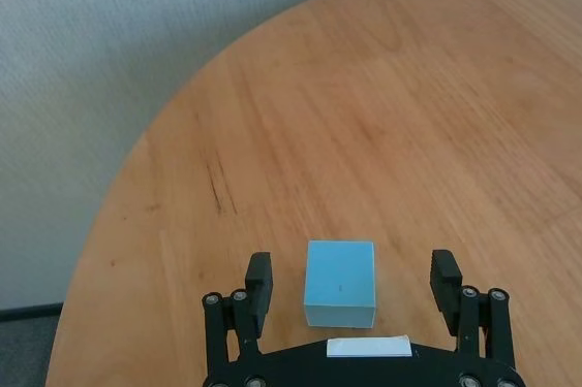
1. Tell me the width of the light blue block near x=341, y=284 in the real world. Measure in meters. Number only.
0.030
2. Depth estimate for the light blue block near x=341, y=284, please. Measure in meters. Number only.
0.172
